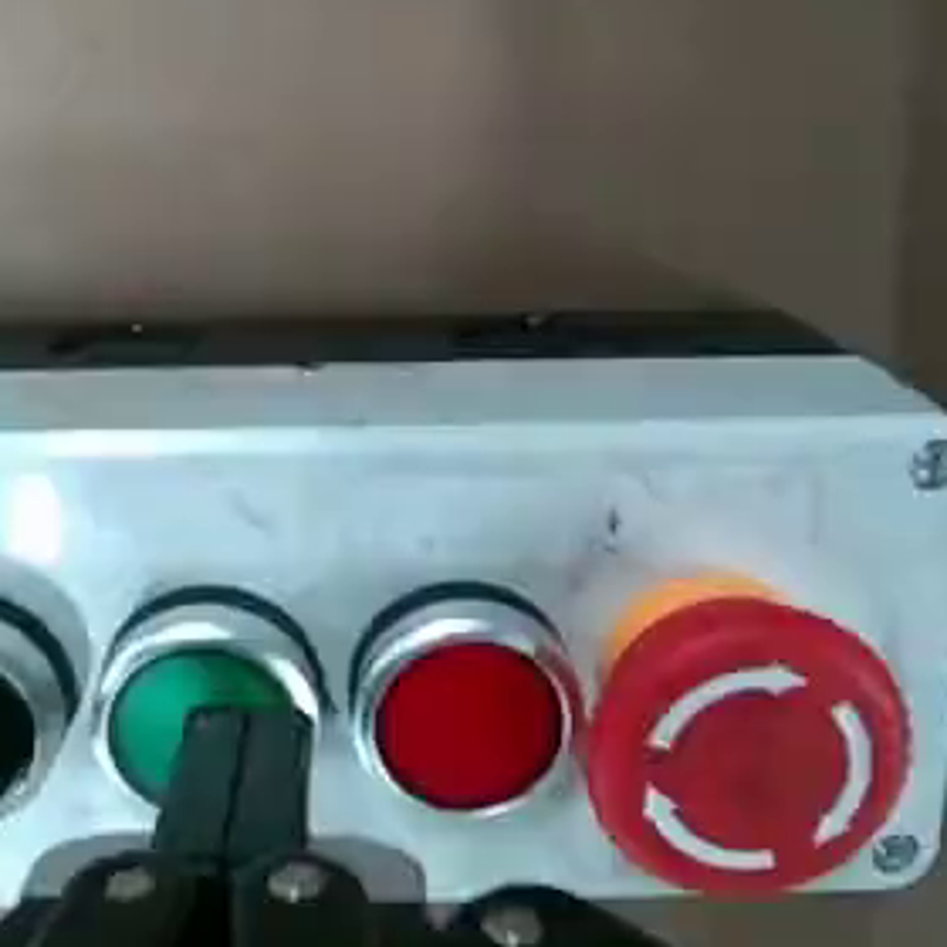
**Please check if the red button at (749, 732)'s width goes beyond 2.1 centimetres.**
yes

